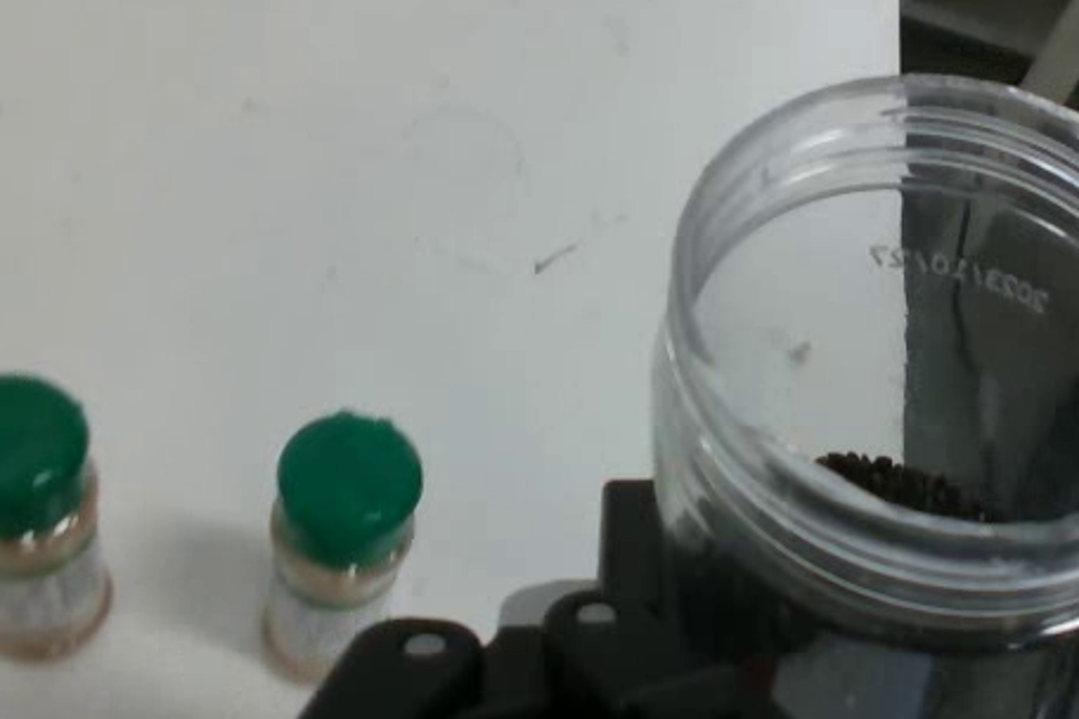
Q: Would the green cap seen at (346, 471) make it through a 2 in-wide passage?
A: yes
